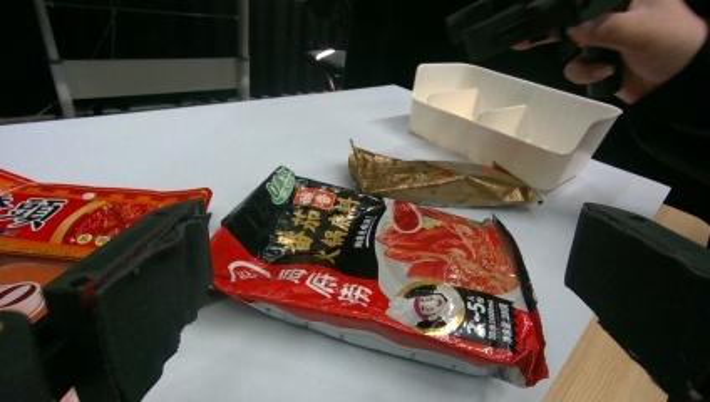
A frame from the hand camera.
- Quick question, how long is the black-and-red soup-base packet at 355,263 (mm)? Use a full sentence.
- The overall length of the black-and-red soup-base packet at 355,263 works out to 193 millimeters.
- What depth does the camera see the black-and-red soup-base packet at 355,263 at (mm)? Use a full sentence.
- From the lens, the black-and-red soup-base packet at 355,263 is about 237 millimeters away.
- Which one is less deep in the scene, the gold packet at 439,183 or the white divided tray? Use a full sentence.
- Weighing the gold packet at 439,183 against the white divided tray for camera distance, the nearer is the gold packet.
